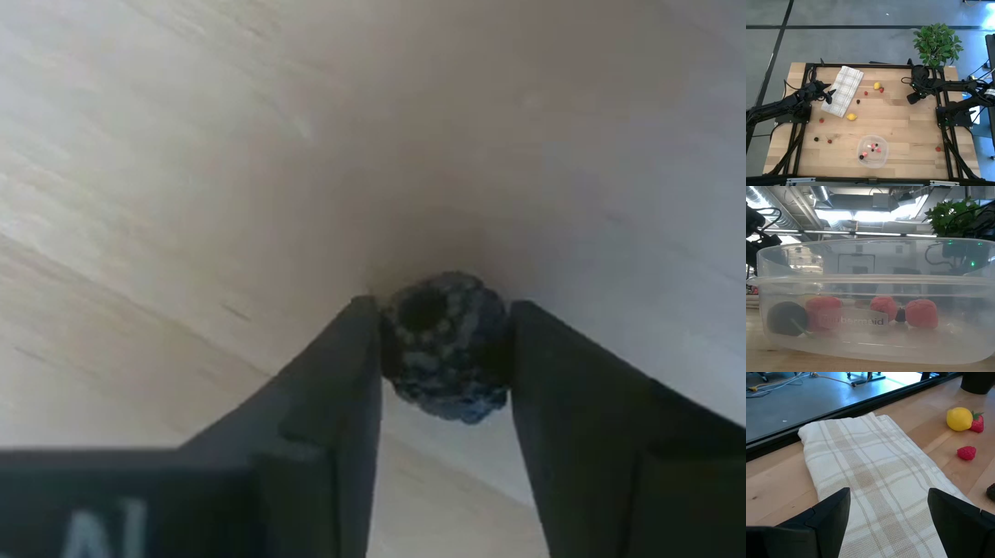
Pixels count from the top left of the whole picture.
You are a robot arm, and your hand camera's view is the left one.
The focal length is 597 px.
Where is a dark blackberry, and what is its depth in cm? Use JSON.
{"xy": [445, 348], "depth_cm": 9.7}
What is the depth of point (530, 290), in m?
0.111
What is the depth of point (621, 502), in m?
0.065
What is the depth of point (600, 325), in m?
0.112
